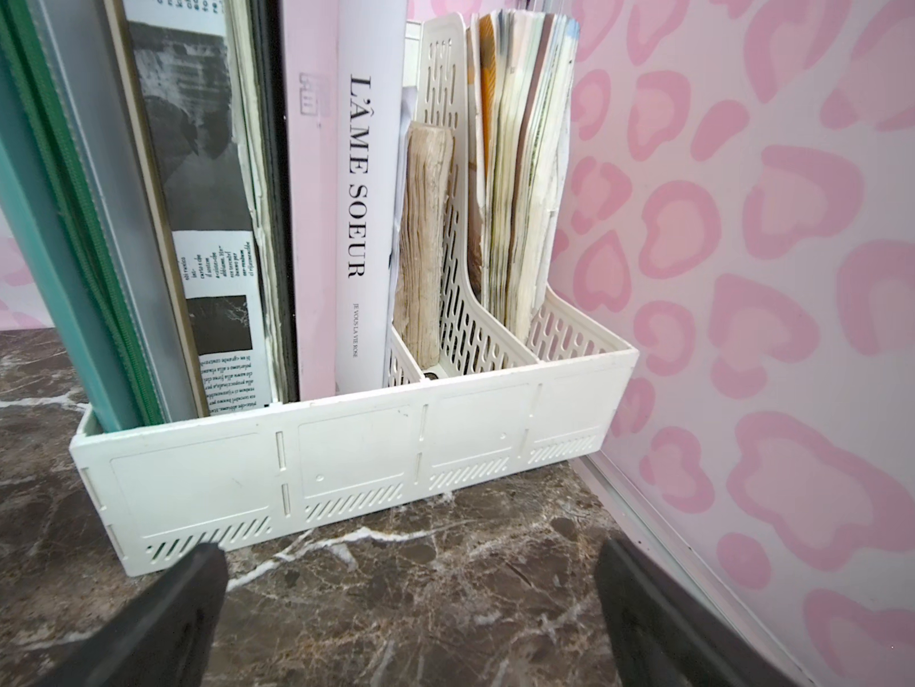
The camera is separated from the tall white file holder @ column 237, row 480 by 19.7 cm.
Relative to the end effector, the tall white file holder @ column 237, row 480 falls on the left.
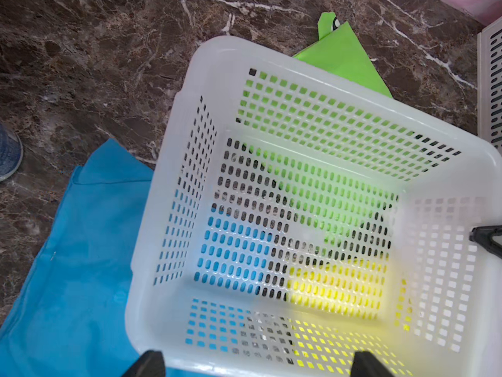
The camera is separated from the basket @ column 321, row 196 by 34.7 cm.
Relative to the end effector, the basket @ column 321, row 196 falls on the right.
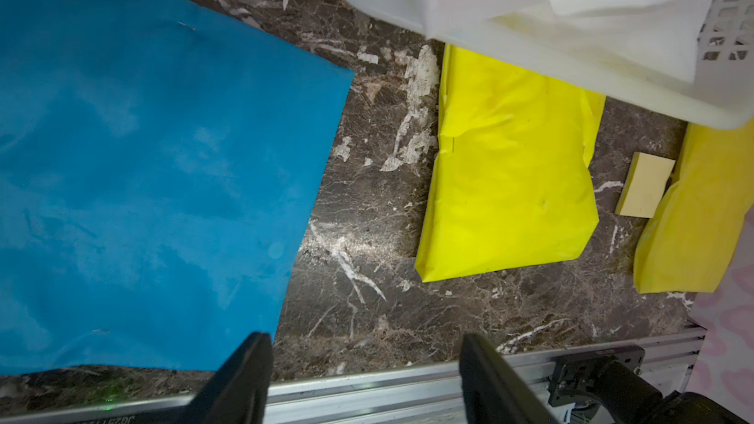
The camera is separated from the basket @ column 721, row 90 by 23.9 cm.
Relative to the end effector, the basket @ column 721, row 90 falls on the right.
